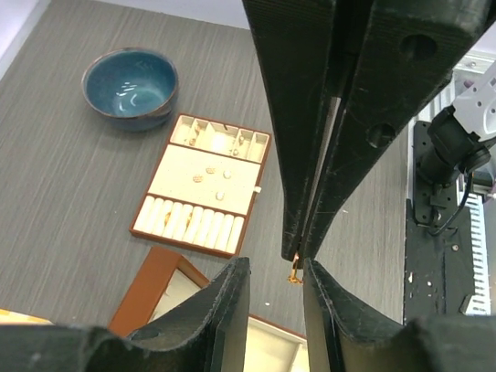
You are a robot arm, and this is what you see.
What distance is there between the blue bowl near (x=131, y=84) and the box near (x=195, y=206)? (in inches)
9.8 inches.

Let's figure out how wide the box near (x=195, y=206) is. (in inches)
6.0 inches.

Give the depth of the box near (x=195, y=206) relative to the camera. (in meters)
0.518 meters.

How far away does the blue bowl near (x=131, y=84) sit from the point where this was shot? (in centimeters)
58.9 centimeters.

